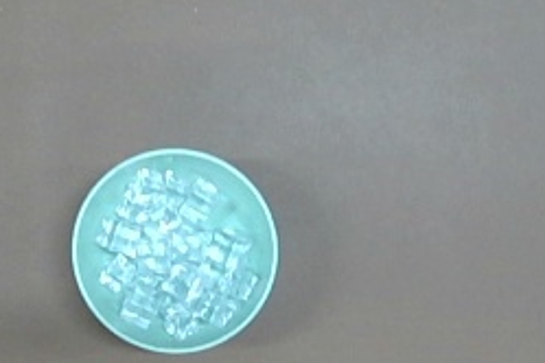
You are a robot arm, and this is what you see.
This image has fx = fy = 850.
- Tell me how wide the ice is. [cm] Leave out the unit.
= 8.2
